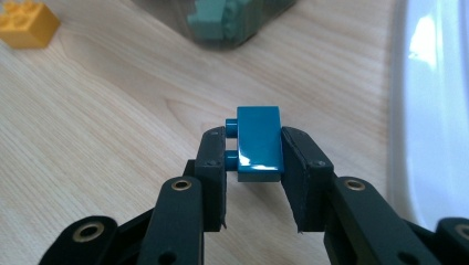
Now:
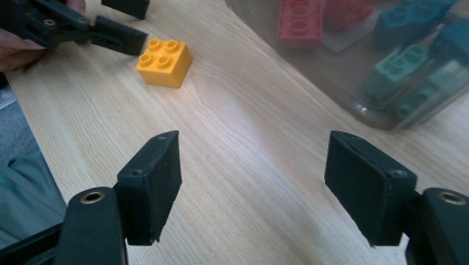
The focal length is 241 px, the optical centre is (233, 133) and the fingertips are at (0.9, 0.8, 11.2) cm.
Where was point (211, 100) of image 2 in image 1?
[76, 53]
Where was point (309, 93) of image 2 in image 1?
[163, 33]
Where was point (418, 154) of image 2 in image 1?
[247, 64]
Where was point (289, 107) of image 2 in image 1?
[145, 47]
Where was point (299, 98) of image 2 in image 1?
[154, 39]
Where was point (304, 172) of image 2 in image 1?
[153, 94]
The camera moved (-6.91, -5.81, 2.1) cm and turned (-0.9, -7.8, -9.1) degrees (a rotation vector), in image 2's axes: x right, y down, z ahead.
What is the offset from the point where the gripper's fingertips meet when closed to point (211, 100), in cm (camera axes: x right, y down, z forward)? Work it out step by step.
Match in image 1: (76, 53)
Lens distortion: small
With the camera's turn undone = (76, 53) rotated by (0.9, 7.8, 9.1) degrees = (132, 35)
Disparity in x = 132 - 211 = -79 px
Pixels from centre = 132 - 233 = -101 px
Depth = (focal length * move right - pixels from centre * move ahead) / disparity = (241 * (-6.91) - (-101) * 2.1) / (-79) = (-1665.31 - (-212.1)) / (-79) = -1453.21 / (-79) = 18.4 cm
Right of the camera = (x - centre x) * depth / focal length = (211 - 233) * 18.4 / 241 = -1.7 cm
Down from the camera = (y - centre y) * depth / focal length = (100 - 133) * 18.4 / 241 = -2.5 cm
Offset = (right, down, depth) - fingertips = (-1.7, -2.5, 18.4) - (0.9, 0.8, 11.2) = (-2.6, -3.3, 7.2) cm
Would closing now pinch that exact spot? no
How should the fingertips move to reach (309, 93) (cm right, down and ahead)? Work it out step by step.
Match in image 1: (163, 33)
Lens distortion: small
With the camera's turn undone = (163, 33) rotated by (0.9, 7.8, 9.1) degrees = (213, 24)
Disparity in x = 213 - 309 = -96 px
Pixels from centre = 213 - 233 = -20 px
Depth = (focal length * move right - pixels from centre * move ahead) / disparity = (241 * (-6.91) - (-20) * 2.1) / (-96) = (-1665.31 - (-42)) / (-96) = -1623.31 / (-96) = 16.9 cm
Right of the camera = (x - centre x) * depth / focal length = (309 - 233) * 16.9 / 241 = 5.3 cm
Down from the camera = (y - centre y) * depth / focal length = (93 - 133) * 16.9 / 241 = -2.8 cm
Offset = (right, down, depth) - fingertips = (5.3, -2.8, 16.9) - (0.9, 0.8, 11.2) = (4.4, -3.6, 5.7) cm
Would closing now pinch that exact spot? no
